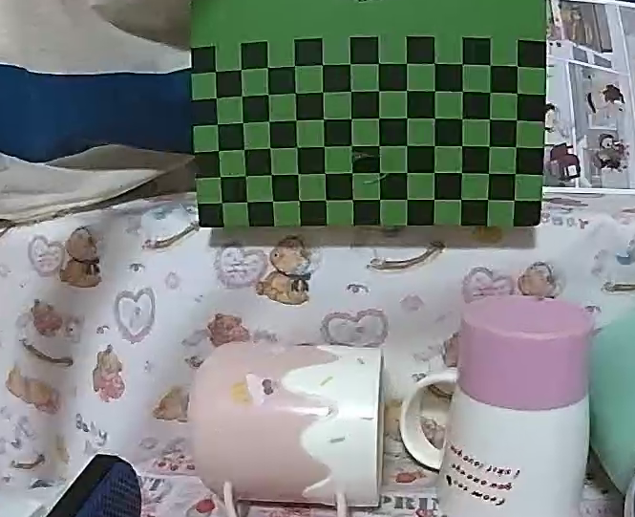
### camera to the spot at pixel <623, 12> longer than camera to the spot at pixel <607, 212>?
Yes.

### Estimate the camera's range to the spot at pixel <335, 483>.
Approx. 25.8 cm.

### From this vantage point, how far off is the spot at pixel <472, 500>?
Approx. 25.7 cm.

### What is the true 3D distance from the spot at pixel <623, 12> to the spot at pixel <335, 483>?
Approx. 39.4 cm.

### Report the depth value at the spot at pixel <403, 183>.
Approx. 28.1 cm.

